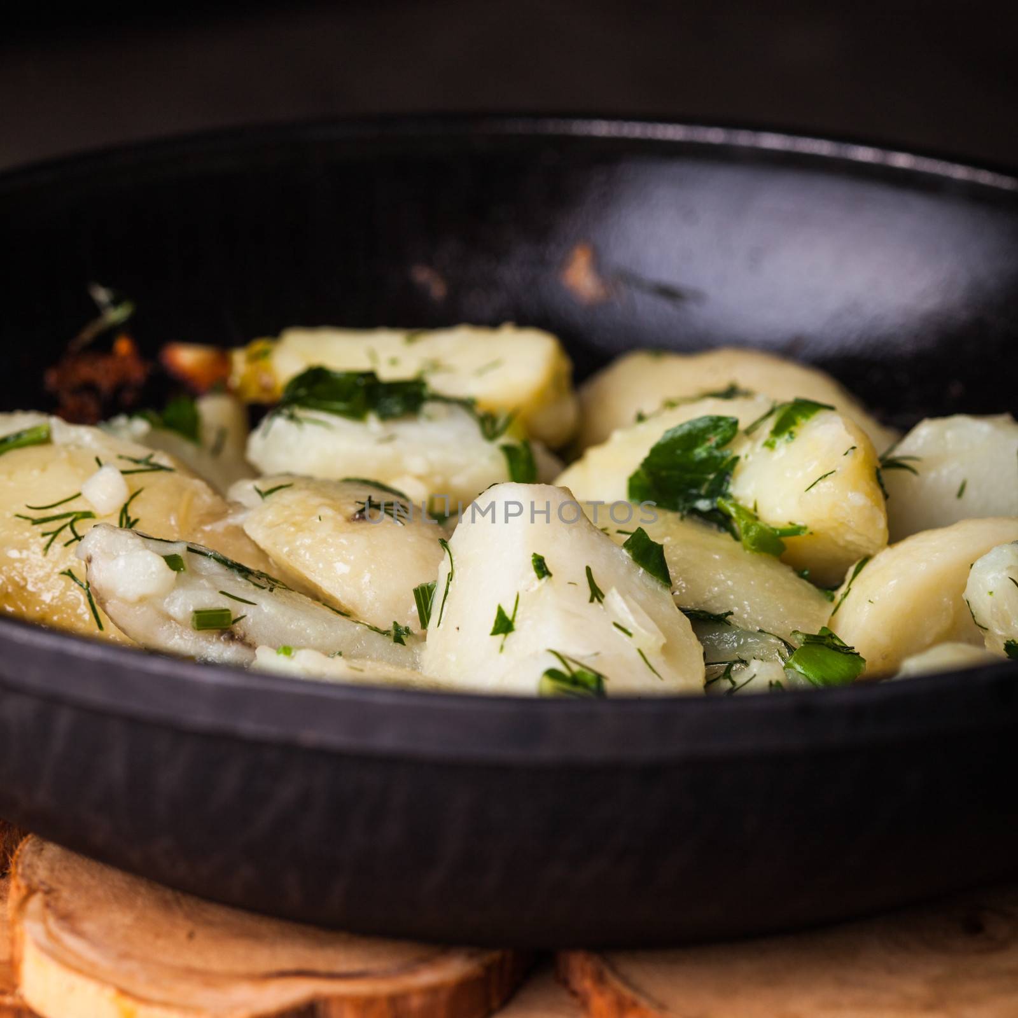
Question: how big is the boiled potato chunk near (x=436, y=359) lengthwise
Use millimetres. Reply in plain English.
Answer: Judging from the image, the boiled potato chunk near (x=436, y=359) is about 66 millimetres long.

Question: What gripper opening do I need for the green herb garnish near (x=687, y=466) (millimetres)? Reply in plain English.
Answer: The real-world width of the green herb garnish near (x=687, y=466) is close to 17 millimetres.

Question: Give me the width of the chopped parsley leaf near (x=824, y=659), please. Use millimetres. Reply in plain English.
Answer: Side to side, the width of the chopped parsley leaf near (x=824, y=659) is about 8 millimetres.

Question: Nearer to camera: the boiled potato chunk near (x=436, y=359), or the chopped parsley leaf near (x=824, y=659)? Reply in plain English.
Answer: Out of the boiled potato chunk near (x=436, y=359) and the chopped parsley leaf near (x=824, y=659), closest to the camera is the chopped parsley leaf.

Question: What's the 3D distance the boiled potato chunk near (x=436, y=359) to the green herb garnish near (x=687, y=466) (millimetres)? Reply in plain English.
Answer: The 3D distance between the boiled potato chunk near (x=436, y=359) and the green herb garnish near (x=687, y=466) comes to 75 millimetres.

